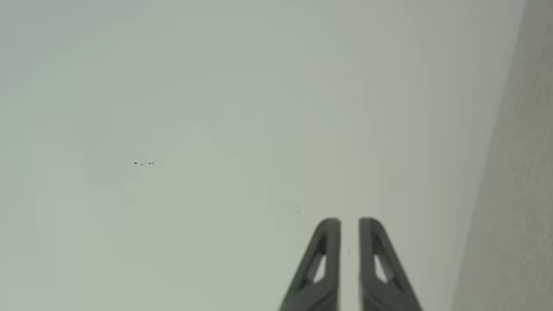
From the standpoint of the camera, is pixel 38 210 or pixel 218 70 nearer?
pixel 218 70

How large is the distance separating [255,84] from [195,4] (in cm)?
12.1

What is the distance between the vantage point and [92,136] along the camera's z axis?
67.8 cm

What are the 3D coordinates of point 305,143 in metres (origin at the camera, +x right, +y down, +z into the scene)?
(0.046, -0.018, 0.627)

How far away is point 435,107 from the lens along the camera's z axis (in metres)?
0.566

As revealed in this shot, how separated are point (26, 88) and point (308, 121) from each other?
0.409 m

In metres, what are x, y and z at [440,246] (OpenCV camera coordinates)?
(0.295, 0.162, 0.680)

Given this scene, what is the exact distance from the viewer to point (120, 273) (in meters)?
0.816

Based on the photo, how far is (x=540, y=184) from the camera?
0.237 metres

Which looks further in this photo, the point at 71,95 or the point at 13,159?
the point at 13,159

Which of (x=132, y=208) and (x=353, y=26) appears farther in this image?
(x=132, y=208)

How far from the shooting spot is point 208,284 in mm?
801

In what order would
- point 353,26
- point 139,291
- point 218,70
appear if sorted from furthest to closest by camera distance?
point 139,291, point 218,70, point 353,26

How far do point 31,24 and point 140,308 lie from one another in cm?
55.2

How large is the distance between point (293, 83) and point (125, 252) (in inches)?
18.20

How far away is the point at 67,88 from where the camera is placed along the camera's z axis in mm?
645

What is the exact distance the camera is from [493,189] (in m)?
0.326

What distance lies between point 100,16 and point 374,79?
369 millimetres

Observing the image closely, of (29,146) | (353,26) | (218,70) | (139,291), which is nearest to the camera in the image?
(353,26)

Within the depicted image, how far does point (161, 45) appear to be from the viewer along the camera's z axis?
1.939ft

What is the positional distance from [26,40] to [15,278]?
0.506m

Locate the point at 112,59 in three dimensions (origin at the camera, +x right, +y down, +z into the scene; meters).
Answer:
(-0.219, -0.128, 0.612)

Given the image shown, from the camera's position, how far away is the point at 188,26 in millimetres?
573
